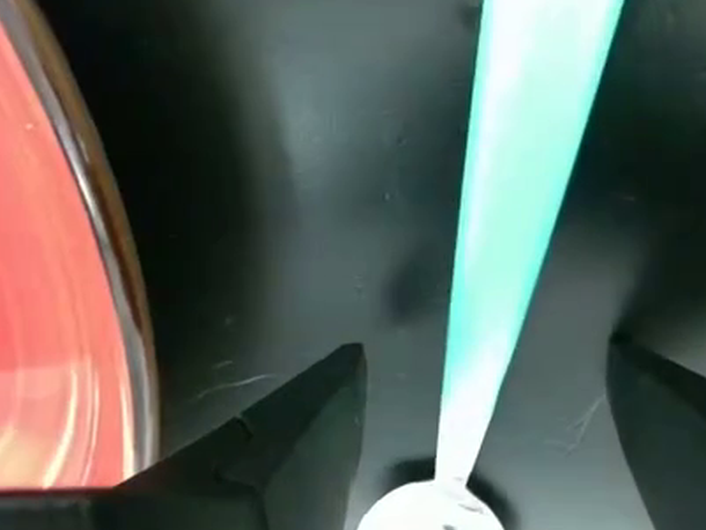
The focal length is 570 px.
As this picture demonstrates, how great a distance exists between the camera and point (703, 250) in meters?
0.089

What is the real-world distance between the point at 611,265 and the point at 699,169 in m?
0.022

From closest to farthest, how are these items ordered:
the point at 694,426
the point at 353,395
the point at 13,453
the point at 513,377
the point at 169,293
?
the point at 694,426
the point at 353,395
the point at 513,377
the point at 169,293
the point at 13,453

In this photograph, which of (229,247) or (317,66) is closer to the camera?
(317,66)

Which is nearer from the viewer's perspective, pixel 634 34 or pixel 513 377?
pixel 634 34

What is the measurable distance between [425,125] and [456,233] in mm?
20

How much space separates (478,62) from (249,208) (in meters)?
0.057

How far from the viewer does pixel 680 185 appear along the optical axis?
3.41 inches

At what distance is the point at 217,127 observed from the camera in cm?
11.5

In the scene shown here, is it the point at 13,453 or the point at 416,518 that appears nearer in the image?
the point at 416,518

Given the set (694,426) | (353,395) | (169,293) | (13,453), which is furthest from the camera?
(13,453)

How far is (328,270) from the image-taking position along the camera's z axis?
0.120 metres

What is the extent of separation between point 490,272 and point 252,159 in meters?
0.051

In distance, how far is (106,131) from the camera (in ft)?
0.412

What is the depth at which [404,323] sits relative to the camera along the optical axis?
0.390 feet

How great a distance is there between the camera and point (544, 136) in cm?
8.5

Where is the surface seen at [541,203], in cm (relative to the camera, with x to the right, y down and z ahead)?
(3.1, -1.0, 9.0)

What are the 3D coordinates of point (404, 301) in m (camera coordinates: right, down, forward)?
(0.011, 0.008, 0.117)

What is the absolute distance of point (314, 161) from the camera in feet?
0.363

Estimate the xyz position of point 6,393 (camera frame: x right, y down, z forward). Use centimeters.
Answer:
(-8.4, 3.2, 15.4)

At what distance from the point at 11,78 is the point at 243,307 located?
0.060 m

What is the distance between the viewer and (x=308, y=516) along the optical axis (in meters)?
0.075

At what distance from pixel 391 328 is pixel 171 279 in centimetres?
5.2
